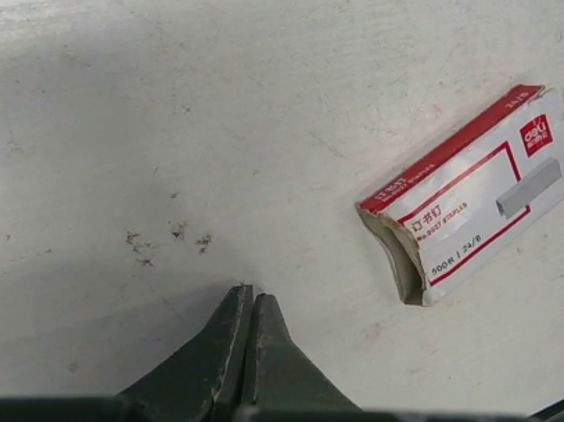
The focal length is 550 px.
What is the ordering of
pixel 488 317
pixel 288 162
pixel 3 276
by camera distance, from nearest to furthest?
pixel 3 276, pixel 288 162, pixel 488 317

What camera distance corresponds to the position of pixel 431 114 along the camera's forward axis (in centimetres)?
16.3

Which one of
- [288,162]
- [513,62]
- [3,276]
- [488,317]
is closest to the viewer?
[3,276]

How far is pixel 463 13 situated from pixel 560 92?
49mm

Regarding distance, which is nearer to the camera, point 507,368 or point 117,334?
point 117,334

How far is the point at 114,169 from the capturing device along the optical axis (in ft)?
0.425

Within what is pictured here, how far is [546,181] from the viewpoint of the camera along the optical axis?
17.3 cm

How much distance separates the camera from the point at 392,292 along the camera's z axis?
174 mm

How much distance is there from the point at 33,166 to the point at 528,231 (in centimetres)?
16.0

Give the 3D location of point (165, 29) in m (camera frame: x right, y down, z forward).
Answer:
(-0.027, -0.042, 0.127)

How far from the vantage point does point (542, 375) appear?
0.217m

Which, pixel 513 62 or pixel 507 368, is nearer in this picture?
pixel 513 62

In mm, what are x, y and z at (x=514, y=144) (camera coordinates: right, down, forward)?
(69, -20, 164)

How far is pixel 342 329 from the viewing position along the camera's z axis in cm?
16.9

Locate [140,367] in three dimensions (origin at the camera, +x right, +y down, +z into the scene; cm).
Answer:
(-3.8, 4.2, 14.4)

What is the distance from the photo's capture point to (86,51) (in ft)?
0.397

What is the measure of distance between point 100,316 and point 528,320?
6.13 inches

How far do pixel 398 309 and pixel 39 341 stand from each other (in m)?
0.108

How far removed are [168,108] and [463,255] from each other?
9.8 cm

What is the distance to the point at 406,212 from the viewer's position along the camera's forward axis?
15.5 cm

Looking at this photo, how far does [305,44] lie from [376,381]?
110 millimetres

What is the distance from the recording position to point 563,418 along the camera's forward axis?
23.4 cm

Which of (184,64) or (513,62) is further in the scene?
(513,62)
